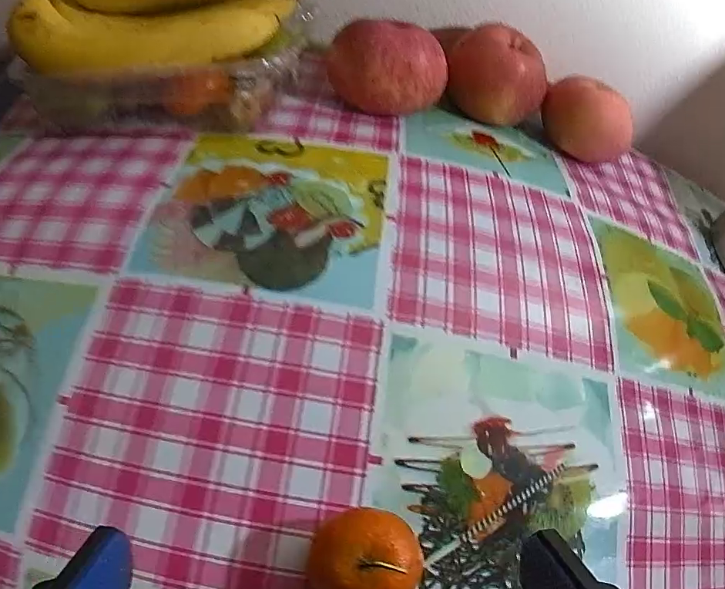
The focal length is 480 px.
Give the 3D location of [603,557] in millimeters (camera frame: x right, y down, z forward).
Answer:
(106, 104, 159)

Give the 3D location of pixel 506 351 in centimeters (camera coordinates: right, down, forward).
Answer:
(6.5, 2.4, 20.7)

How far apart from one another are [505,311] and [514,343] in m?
0.02

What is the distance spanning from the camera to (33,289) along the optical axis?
0.600 ft

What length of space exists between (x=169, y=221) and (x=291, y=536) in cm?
15.5

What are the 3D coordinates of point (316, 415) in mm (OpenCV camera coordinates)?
(-17, 45, 174)

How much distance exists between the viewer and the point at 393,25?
270mm

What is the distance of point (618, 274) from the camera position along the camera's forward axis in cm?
25.5

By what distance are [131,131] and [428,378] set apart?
229 mm

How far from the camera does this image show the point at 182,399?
167 millimetres

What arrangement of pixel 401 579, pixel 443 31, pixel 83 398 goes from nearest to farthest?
pixel 401 579, pixel 83 398, pixel 443 31

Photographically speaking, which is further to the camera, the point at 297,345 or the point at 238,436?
the point at 297,345

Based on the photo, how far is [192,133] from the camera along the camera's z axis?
0.26 m

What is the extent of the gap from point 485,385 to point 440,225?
8.9 cm

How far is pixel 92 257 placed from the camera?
0.646ft

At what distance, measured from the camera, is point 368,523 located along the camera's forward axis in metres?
0.13

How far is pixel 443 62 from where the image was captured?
0.935 feet

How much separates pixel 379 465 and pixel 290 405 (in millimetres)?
40

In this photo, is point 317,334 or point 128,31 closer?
point 317,334

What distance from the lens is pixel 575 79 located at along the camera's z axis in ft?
0.99

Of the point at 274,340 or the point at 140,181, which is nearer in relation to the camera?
the point at 274,340

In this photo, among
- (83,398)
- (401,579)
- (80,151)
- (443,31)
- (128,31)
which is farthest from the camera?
(443,31)

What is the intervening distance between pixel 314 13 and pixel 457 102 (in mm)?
129
